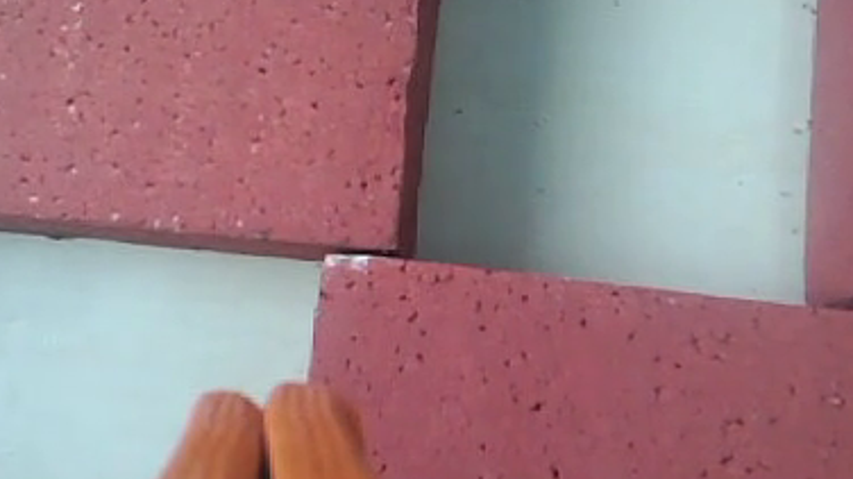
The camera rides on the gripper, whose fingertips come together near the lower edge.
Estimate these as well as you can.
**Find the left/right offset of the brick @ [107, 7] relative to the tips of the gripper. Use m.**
0.040 metres left

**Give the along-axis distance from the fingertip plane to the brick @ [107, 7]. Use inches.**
about 7.2 inches

